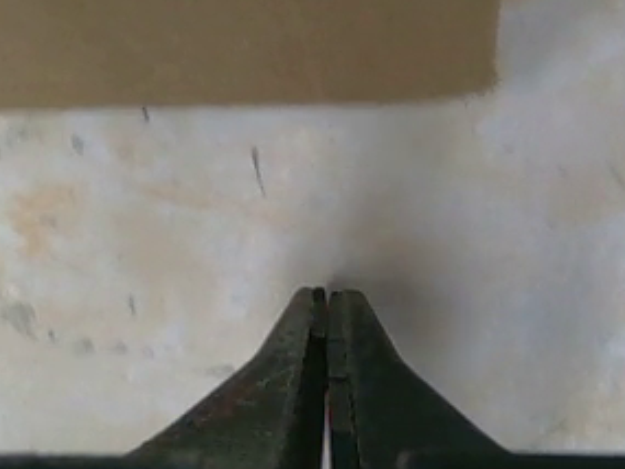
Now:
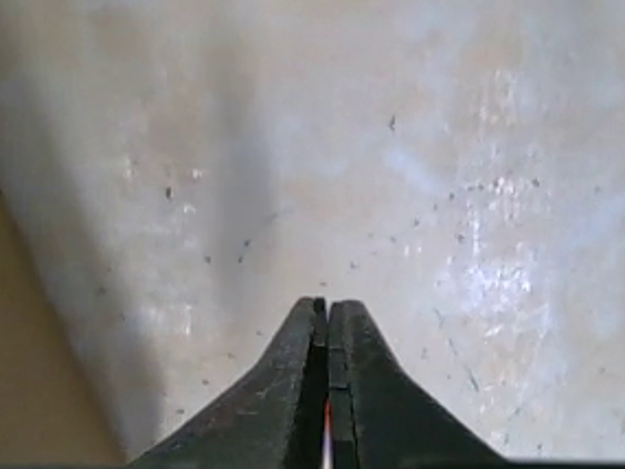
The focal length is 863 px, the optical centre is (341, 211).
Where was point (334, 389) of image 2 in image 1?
on the gripper
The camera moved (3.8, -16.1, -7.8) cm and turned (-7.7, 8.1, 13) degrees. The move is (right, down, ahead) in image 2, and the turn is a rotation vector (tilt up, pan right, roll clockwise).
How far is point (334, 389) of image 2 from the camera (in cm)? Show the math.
In image 1: it moves with the camera, so can't triangulate
Estimated depth ≈ 10.5 cm
